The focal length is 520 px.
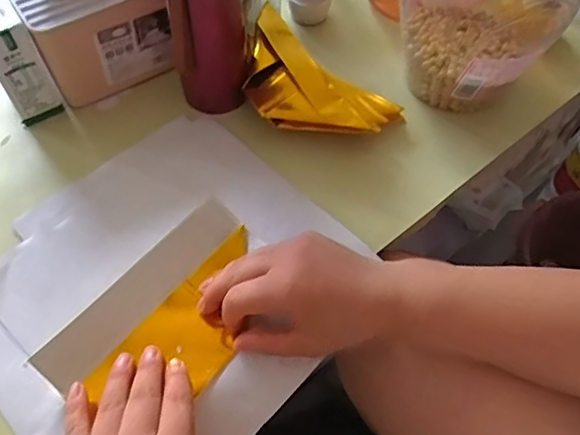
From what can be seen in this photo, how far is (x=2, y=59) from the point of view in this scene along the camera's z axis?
0.445 metres

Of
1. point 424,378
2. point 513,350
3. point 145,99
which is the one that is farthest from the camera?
point 145,99

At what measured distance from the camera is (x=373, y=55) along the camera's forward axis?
22.38 inches

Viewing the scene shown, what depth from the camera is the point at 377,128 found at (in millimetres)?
481

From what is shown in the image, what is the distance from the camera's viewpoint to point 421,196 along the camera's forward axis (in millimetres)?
459

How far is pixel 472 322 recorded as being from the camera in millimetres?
358

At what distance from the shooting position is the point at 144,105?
52.7cm

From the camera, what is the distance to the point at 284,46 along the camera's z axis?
0.492 metres

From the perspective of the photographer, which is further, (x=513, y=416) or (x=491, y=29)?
(x=491, y=29)

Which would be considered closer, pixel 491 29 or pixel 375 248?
pixel 375 248

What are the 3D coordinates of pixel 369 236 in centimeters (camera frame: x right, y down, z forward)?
(6.8, 1.6, 44.5)

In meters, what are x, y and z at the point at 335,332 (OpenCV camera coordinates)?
(0.031, 0.079, 0.355)

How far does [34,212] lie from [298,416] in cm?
41.6

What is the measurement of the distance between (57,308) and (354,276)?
0.237m

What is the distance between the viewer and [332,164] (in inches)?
18.93

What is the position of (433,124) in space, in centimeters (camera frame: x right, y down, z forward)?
(14.2, -9.2, 51.3)

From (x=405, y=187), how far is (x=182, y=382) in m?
0.252

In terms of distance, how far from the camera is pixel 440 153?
0.497 metres

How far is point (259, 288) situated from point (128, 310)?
12.7cm

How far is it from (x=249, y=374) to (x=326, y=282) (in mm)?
98

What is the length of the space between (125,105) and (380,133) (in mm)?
262

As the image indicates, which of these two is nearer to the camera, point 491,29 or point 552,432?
point 552,432

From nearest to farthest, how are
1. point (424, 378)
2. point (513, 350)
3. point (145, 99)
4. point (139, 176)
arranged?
point (513, 350)
point (424, 378)
point (139, 176)
point (145, 99)
